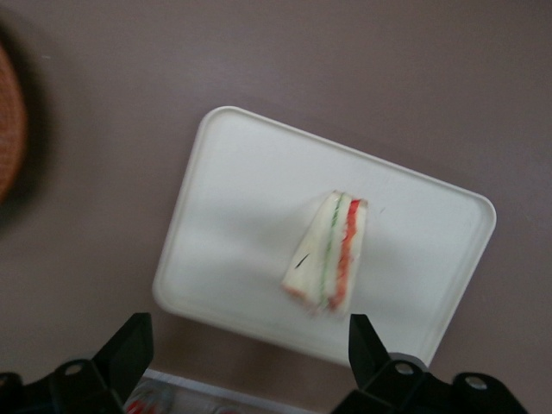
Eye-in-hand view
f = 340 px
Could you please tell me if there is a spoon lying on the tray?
No, there isn't
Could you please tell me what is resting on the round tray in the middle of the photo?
The tray is actually rectangular with rounded corners, and a wedge-shaped item that looks like a sandwich is resting on it.
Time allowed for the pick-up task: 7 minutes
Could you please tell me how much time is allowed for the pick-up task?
7 minutes
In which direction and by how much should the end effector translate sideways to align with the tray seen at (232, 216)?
0.043 meters left.
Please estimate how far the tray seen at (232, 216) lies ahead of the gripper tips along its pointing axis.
0.253 meters.
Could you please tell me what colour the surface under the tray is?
Greyish brown
